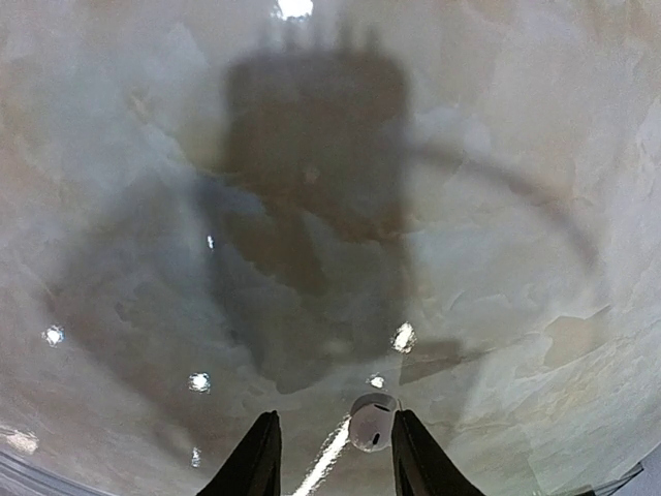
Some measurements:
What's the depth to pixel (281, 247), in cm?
8.0 centimeters.
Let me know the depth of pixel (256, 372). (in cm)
9.9 centimeters.
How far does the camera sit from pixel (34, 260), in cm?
7.6 centimeters.
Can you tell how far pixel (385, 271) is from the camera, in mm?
85 millimeters.
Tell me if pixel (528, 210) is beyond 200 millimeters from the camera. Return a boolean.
False
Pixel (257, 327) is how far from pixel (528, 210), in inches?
3.0 inches.
